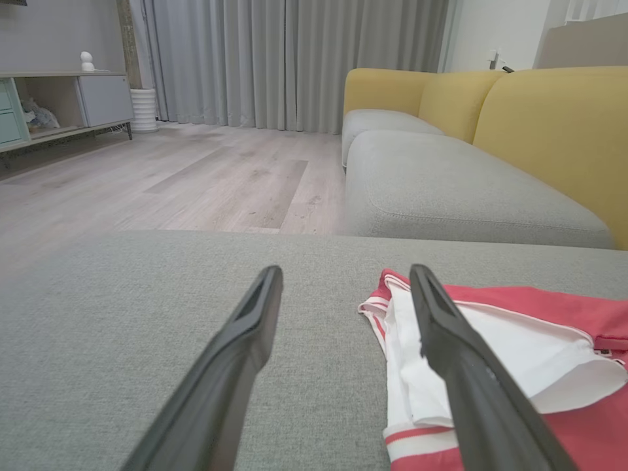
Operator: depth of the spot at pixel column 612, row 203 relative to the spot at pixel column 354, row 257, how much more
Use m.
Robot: 0.30
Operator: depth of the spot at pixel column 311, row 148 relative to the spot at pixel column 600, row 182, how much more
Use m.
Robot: 2.10
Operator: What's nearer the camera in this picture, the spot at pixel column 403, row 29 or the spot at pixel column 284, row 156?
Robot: spot at pixel column 284, row 156
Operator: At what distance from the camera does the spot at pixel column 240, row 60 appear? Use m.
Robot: 3.39
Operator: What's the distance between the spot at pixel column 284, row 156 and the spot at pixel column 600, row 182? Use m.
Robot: 2.04
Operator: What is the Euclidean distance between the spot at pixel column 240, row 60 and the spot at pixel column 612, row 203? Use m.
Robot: 3.51
